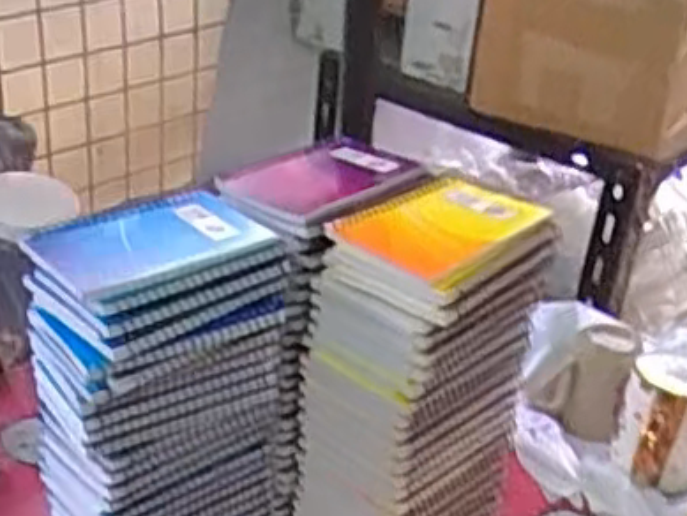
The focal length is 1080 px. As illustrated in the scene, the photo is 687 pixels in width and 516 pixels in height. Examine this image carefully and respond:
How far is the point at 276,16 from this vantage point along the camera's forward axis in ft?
4.42

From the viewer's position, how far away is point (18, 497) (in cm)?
83.1

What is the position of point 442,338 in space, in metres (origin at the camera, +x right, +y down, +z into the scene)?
(0.058, 0.048, 0.643)

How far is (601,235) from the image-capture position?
1.14m

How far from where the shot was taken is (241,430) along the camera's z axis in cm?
70.2

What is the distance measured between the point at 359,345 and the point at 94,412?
0.17 metres

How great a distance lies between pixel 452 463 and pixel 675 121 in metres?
0.53

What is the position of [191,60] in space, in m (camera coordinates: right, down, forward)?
(-0.185, -0.237, 1.308)

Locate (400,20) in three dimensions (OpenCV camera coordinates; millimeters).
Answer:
(64, -275, 1283)

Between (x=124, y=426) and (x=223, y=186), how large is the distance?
182 mm

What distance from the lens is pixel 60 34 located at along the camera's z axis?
1160 mm

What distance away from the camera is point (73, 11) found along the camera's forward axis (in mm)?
1164

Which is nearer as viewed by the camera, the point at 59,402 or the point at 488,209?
the point at 59,402

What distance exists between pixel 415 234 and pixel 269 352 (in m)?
0.12

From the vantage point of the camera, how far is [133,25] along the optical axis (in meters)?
1.23

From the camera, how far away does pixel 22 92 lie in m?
1.16

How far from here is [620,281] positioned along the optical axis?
1.16 m

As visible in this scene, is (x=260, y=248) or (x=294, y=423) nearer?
(x=260, y=248)

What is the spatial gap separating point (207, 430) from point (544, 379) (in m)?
0.39
